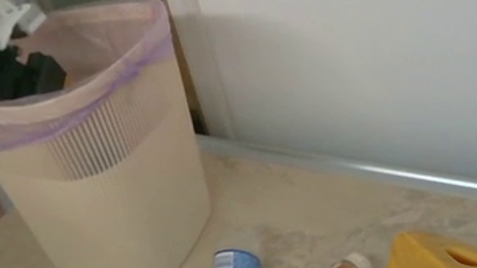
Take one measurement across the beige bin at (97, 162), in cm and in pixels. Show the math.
Actual span ≈ 24.7 cm
Edge pixels: (17, 209), (184, 97)
Span in the image = √((184 - 17)² + (209 - 97)²) = 201 px
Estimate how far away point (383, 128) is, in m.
0.79
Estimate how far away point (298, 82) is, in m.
0.84
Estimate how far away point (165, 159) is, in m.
0.63
